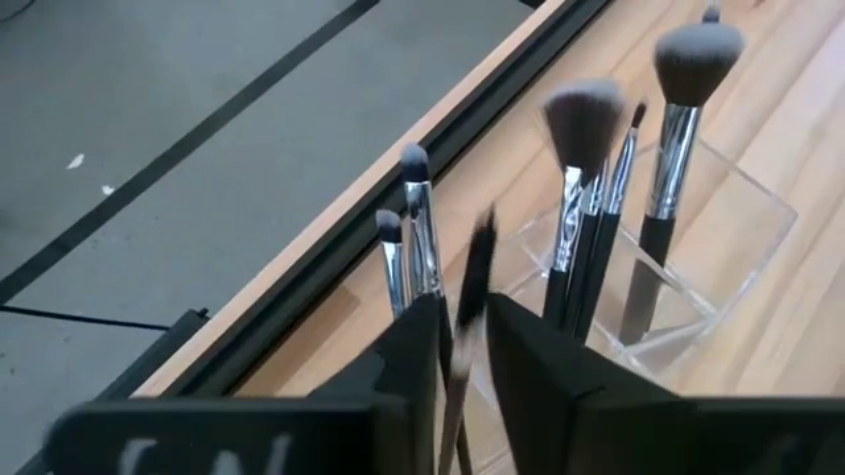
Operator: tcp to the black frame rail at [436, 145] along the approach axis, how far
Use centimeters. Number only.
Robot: 16.5
